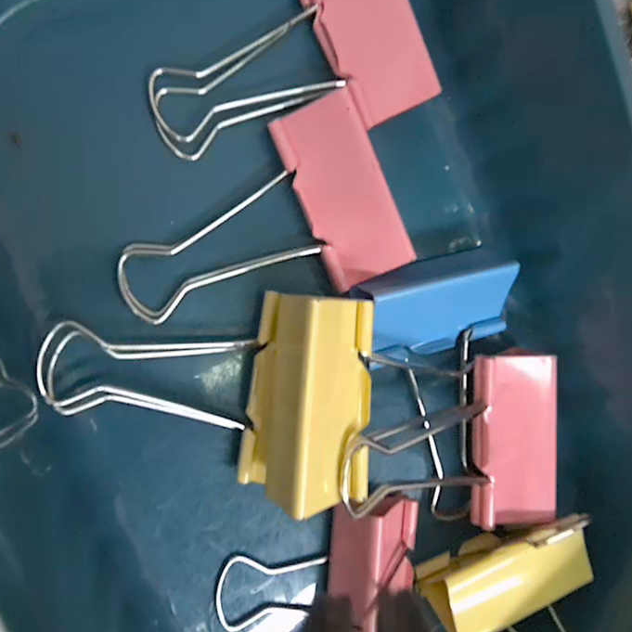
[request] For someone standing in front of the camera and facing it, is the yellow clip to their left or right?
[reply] Left.
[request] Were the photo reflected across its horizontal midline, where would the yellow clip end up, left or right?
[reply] Right.
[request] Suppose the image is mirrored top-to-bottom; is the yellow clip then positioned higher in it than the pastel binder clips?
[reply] Yes.
